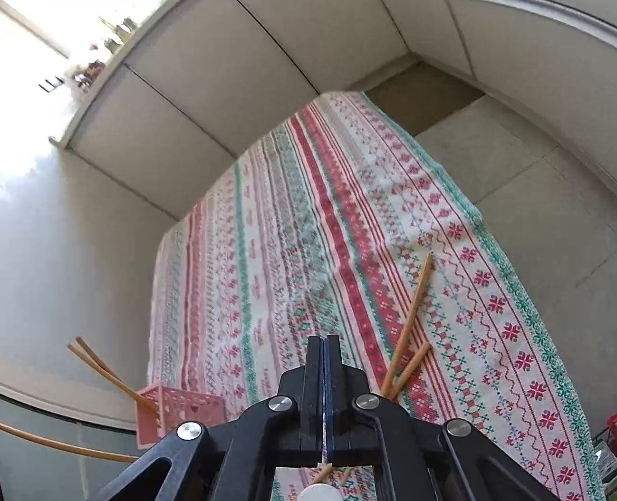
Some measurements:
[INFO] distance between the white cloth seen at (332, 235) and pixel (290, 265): 7.1 cm
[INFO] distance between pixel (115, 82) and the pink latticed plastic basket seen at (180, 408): 103.7 cm
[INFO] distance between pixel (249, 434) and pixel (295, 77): 109.5 cm
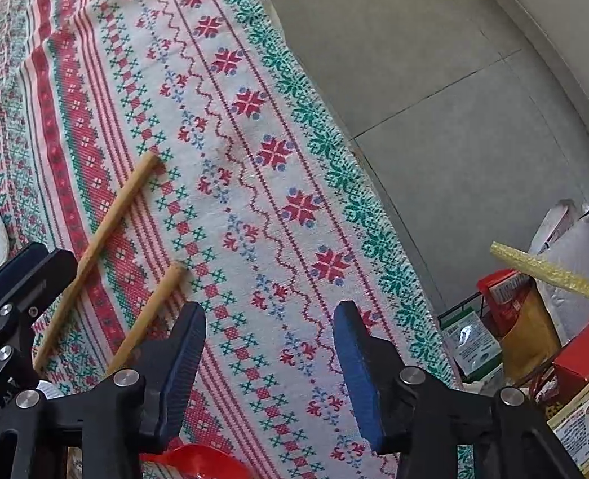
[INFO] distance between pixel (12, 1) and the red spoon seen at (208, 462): 44.1 cm
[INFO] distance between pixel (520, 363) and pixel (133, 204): 41.0 cm
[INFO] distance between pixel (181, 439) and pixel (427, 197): 42.7 cm
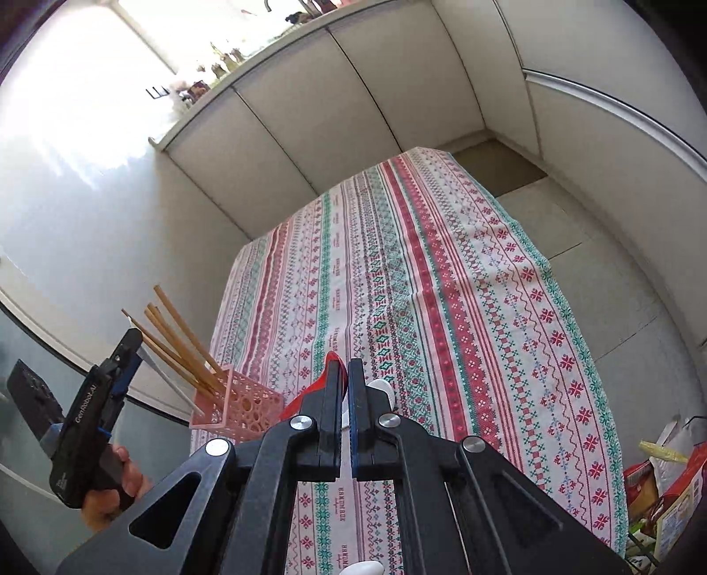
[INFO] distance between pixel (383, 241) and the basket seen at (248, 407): 32.1 cm
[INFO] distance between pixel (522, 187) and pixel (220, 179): 120.1 cm
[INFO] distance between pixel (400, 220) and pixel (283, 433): 42.6 cm
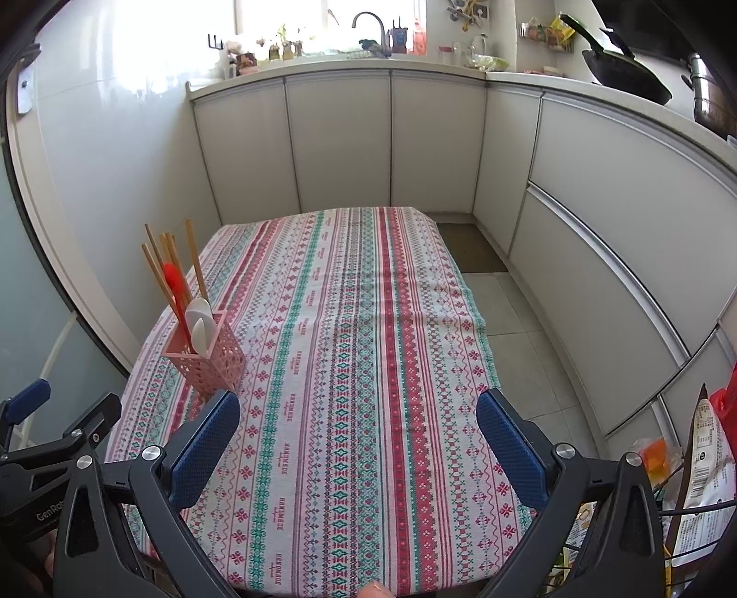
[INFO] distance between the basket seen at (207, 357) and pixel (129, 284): 57.9 cm
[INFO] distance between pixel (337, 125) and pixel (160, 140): 67.9 cm
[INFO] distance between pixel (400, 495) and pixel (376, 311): 29.4 cm
